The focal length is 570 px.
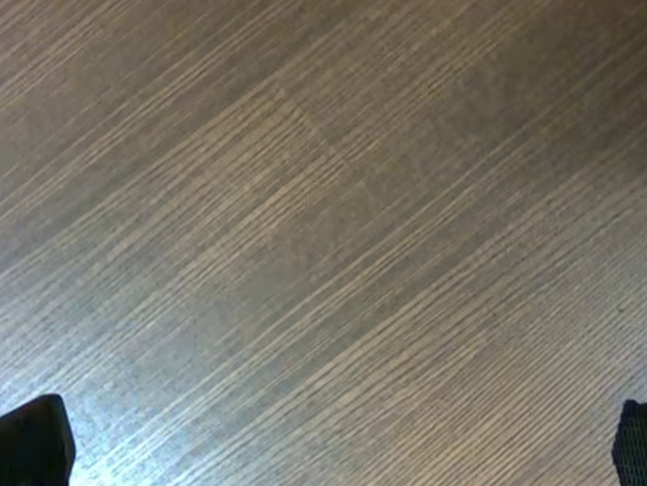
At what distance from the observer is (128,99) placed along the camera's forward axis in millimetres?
267

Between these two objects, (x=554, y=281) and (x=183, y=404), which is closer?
(x=554, y=281)

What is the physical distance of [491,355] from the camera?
24.4 cm

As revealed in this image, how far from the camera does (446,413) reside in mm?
247

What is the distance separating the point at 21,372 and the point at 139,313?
2.46 inches

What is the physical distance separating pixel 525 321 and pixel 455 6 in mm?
144

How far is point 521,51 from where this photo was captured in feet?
0.80

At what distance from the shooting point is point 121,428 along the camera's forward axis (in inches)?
10.46

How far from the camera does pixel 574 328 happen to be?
0.24 metres

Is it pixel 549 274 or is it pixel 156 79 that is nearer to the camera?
pixel 549 274

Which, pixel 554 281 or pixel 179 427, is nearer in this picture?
pixel 554 281

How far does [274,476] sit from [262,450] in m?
0.01

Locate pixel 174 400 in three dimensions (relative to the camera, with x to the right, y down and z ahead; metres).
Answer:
(-0.066, 0.070, 0.263)

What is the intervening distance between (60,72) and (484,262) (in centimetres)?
21.6

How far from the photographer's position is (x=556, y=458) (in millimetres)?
241

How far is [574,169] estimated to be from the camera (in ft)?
0.79

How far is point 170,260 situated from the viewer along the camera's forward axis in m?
0.26

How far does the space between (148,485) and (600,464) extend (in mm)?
198

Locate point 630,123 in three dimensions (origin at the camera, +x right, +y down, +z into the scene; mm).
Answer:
(134, -52, 237)

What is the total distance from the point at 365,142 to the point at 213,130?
70mm

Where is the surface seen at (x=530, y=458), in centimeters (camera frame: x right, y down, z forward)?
(8.9, 9.2, 24.2)
